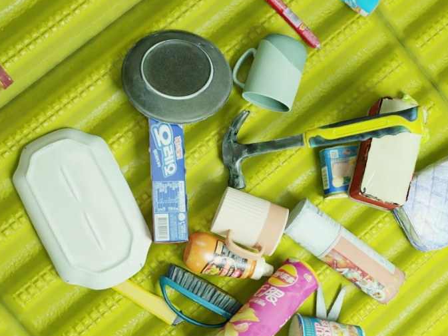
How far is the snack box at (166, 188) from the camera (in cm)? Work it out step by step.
Edges: (164, 122), (170, 242)
Real size across the view ≈ 19.3 cm
Size in pixels = √((170 - 164)² + (242 - 122)²) = 120 px
Focal length ≈ 610 px
Depth = focal length × real size / size in pixels = 610 × 19.3 / 120 = 98.1 cm
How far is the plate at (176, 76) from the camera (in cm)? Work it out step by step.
Edges: (121, 76), (231, 76)
Real size across the view ≈ 17.5 cm
Size in pixels = 231 - 121 = 110 px
Depth = focal length × real size / size in pixels = 610 × 17.5 / 110 = 97.0 cm
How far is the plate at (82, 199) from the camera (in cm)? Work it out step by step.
Edges: (45, 134), (119, 284)
Real size across the view ≈ 26.3 cm
Size in pixels = √((119 - 45)² + (284 - 134)²) = 167 px
Depth = focal length × real size / size in pixels = 610 × 26.3 / 167 = 96.1 cm
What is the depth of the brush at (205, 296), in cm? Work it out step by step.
Edges: (160, 278), (230, 319)
Real size across the view ≈ 13.1 cm
Size in pixels = √((230 - 160)² + (319 - 278)²) = 81 px
Depth = focal length × real size / size in pixels = 610 × 13.1 / 81 = 98.7 cm
